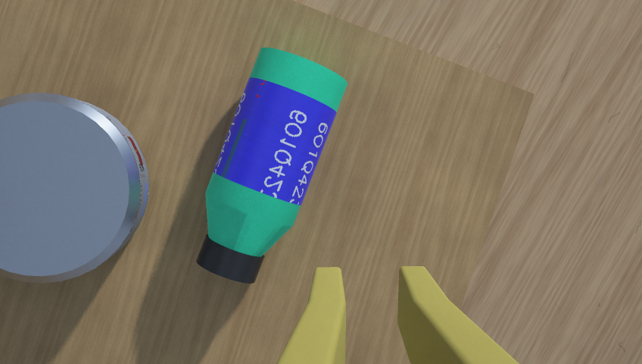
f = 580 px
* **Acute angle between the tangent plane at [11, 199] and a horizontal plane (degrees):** 0°
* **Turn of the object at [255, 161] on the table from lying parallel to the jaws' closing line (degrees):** 68°
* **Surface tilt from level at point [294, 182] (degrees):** 38°
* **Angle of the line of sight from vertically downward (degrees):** 8°
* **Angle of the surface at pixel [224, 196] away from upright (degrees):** 53°
